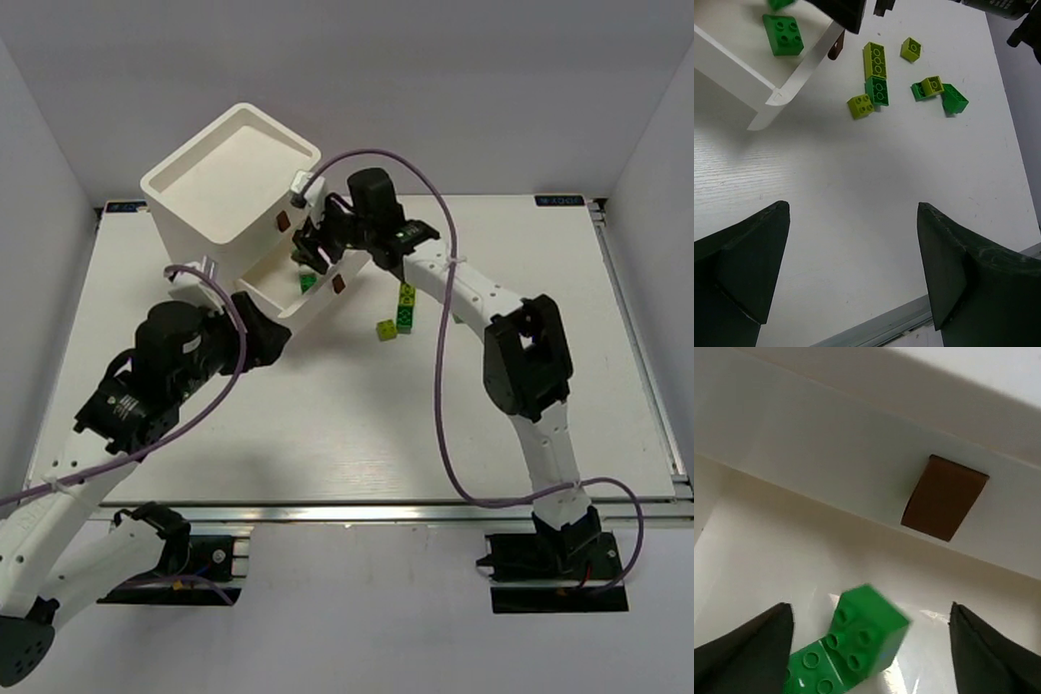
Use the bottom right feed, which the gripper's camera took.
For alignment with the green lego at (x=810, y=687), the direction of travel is left.
